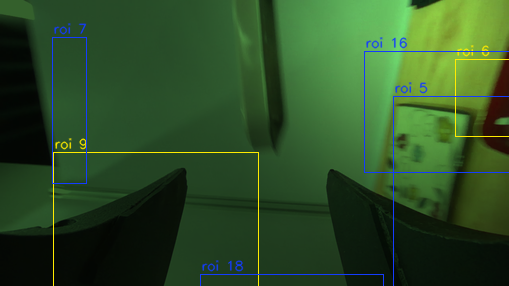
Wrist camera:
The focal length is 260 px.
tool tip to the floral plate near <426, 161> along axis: 190 mm
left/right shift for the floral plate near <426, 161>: Right by 297 mm
